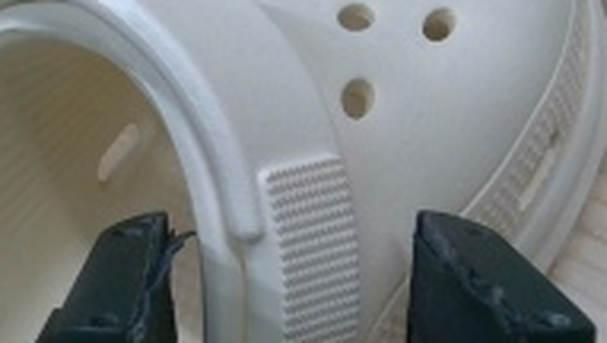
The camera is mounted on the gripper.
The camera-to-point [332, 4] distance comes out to one hundred nineteen millimetres.
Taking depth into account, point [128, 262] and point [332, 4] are fifty-eight millimetres apart.
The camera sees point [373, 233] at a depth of ninety-seven millimetres.
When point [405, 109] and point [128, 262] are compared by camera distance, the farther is point [405, 109].
